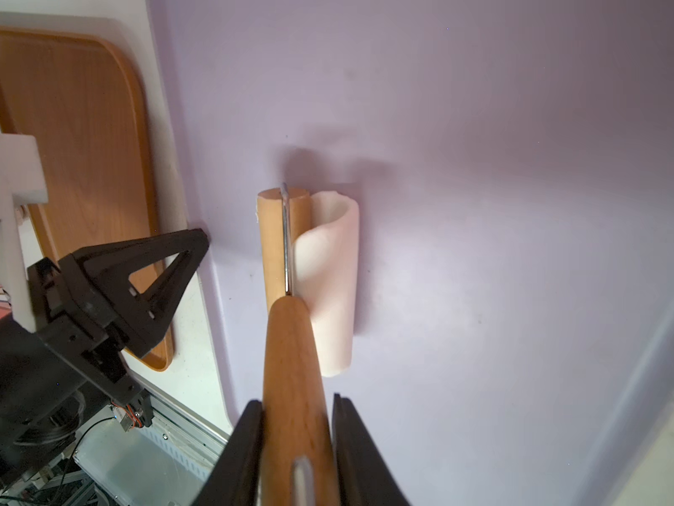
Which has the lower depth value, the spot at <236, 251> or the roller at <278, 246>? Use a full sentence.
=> Comparing the spot at <236, 251> and the roller at <278, 246>, the smaller distance from the camera belongs to the roller at <278, 246>.
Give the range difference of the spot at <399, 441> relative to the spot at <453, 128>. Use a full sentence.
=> The spot at <399, 441> is farther from the camera than the spot at <453, 128> by 8.2 cm.
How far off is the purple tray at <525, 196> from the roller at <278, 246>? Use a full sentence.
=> distance from the roller at <278, 246> to the purple tray at <525, 196> is roughly 11.6 cm
